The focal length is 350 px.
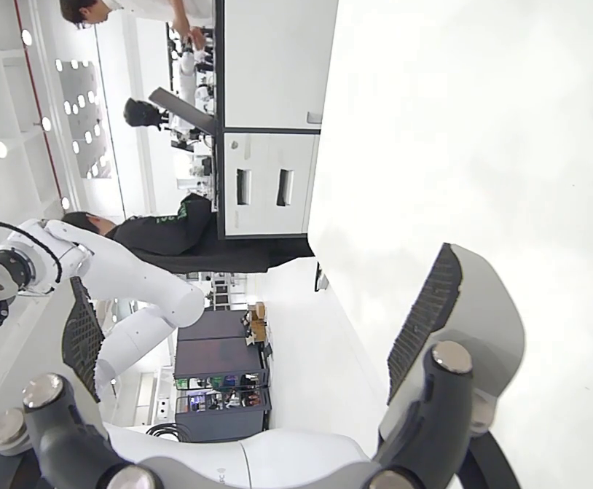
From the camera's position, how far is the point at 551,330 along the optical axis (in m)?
0.27

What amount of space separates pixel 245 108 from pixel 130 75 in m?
7.66

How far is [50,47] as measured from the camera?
673.3 cm

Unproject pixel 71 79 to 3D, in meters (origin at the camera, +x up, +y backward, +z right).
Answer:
(3.402, -6.879, -4.673)

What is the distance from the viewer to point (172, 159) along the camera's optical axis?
25.060 ft

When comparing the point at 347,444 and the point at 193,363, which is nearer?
the point at 347,444

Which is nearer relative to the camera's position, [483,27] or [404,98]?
[483,27]

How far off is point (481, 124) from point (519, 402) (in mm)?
248

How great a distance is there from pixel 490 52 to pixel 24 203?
8170 mm

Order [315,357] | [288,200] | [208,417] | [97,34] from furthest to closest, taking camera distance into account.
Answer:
[97,34]
[208,417]
[315,357]
[288,200]

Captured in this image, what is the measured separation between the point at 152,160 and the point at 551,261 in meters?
8.26

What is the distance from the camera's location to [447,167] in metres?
0.39

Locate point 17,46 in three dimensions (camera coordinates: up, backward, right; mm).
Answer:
(3787, -6191, -5314)

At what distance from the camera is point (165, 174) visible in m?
7.72

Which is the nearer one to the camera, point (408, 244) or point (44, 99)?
point (408, 244)

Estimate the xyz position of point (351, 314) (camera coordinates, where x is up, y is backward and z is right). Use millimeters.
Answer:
(-130, -638, 93)

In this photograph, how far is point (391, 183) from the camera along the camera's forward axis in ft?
1.64

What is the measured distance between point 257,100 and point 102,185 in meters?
8.02

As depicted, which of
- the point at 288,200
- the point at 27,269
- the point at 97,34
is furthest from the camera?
the point at 97,34

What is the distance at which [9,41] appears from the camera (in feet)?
19.62

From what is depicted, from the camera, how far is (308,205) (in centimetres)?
115.3

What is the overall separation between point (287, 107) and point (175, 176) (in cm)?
740.0

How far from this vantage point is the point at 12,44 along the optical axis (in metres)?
6.05
